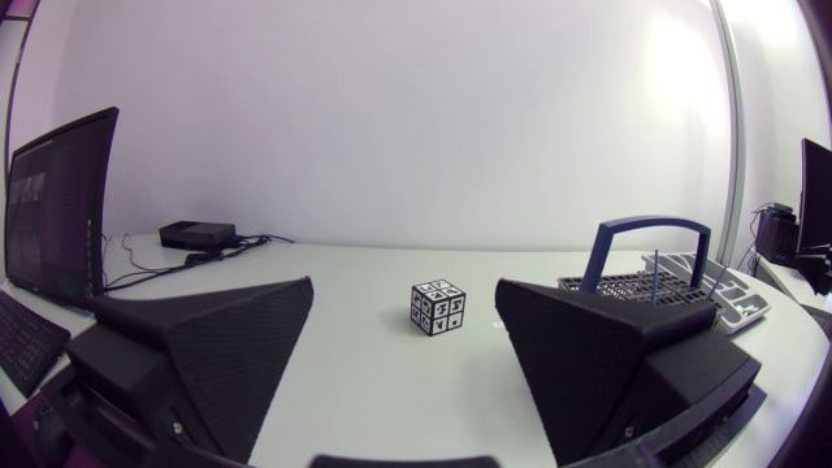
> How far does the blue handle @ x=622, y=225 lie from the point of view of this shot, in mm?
236 mm
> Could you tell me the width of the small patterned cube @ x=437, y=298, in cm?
8.0 cm
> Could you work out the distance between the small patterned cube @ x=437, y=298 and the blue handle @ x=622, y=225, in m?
0.265 m
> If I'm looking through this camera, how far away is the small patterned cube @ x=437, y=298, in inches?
16.0 in
